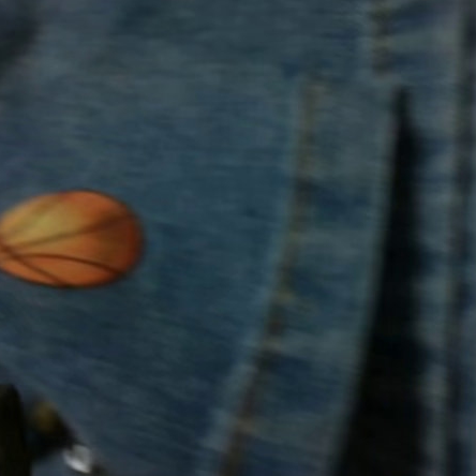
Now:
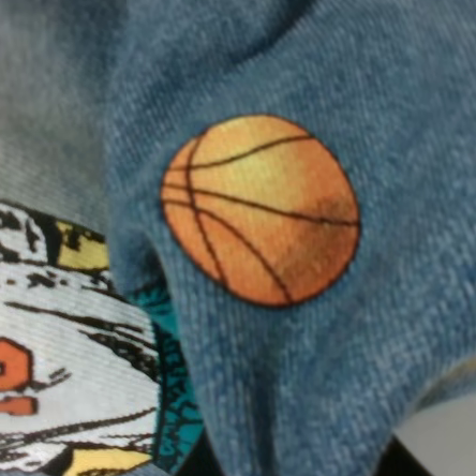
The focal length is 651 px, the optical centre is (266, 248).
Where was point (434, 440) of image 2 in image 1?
out of view
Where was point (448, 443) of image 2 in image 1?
out of view
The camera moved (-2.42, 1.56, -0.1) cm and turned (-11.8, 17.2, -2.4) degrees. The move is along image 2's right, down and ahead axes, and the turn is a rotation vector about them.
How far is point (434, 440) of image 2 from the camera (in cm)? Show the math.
Same point in image 1: out of view, so can't triangulate
Depth ≈ 15.4 cm
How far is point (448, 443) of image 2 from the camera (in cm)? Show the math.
Same point in image 1: out of view, so can't triangulate
Depth ≈ 15.4 cm
